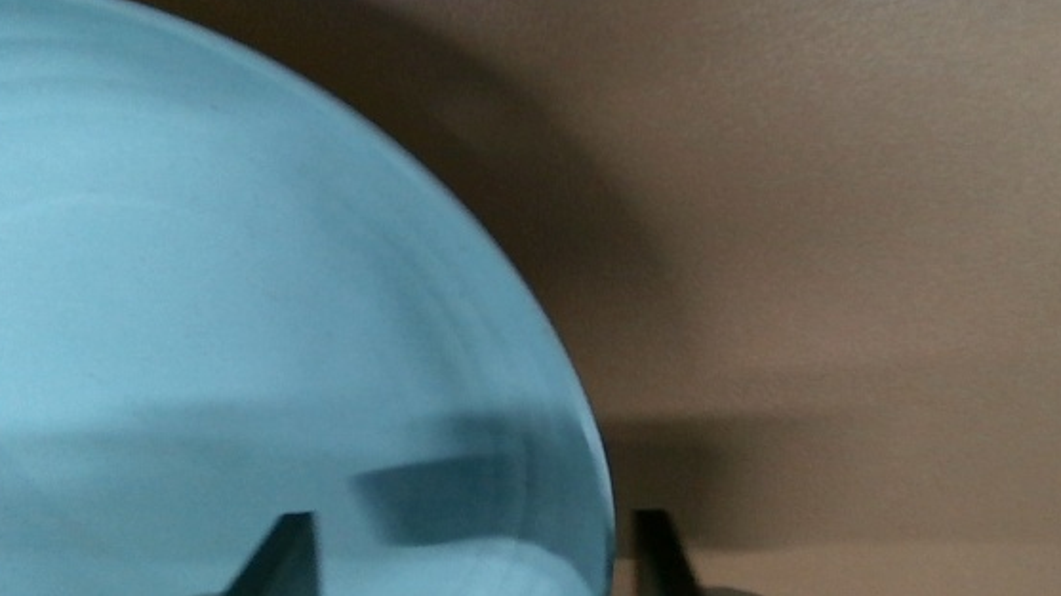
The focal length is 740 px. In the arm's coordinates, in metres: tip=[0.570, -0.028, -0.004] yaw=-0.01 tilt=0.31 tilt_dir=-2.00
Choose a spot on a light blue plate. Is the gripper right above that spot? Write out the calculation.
Light blue plate: at (204, 313)
Where the gripper would land: (476, 535)
Offset right in the image ≈ -0.054 m
Offset up in the image ≈ 0.053 m
Image right, in the arm's axes = (cos(yaw), sin(yaw)) = (cos(-0.01), sin(-0.01)) = (1.000, -0.010)
Image up, in the arm's axes = (-sin(yaw), cos(yaw)) = (0.010, 1.000)
Move = offset right × image right + offset up × image up = -0.054 × (1.000, -0.010) + 0.053 × (0.010, 1.000) = (-0.053, 0.054) m
Goal = tip + move = (0.570, -0.028) + (-0.053, 0.054) = (0.517, 0.026) m
Length of the move = √((-0.053)² + 0.054²) = 0.076 m
Lined up (within 0.02 m)? 0.076 ≥ 0.02, so no
